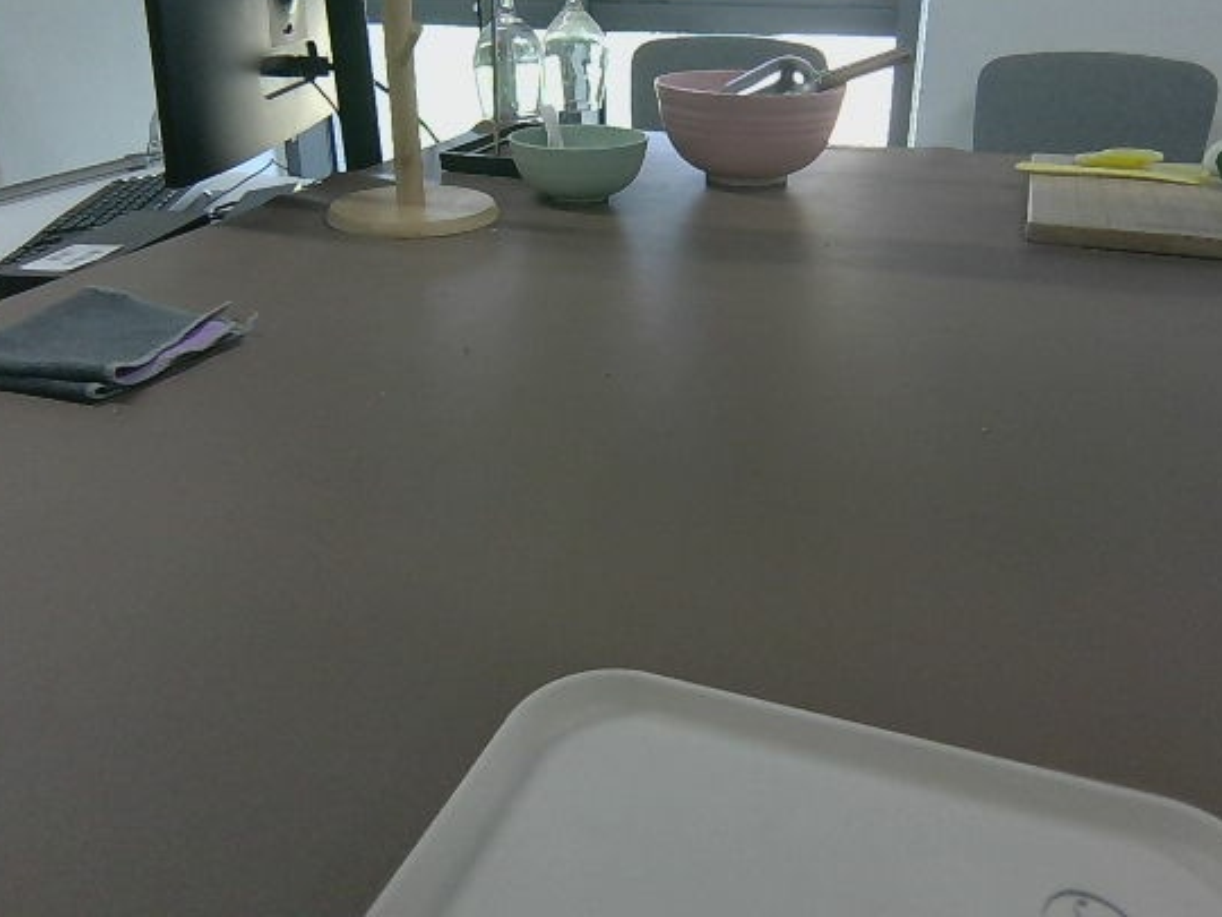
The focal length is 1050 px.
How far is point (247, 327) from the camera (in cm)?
66.9
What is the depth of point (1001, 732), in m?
0.336
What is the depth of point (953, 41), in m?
2.224
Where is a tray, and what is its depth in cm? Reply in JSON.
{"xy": [634, 793], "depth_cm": 30.7}
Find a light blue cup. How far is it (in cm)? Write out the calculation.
Pixel: (598, 159)
Endpoints: (517, 165), (639, 165)
Size in the image = 639 − 517 = 122 px
True size ≈ 11.3 cm
Depth = focal length × true size ÷ size in the image = 1050 × 11.3 ÷ 122 = 97.3 cm
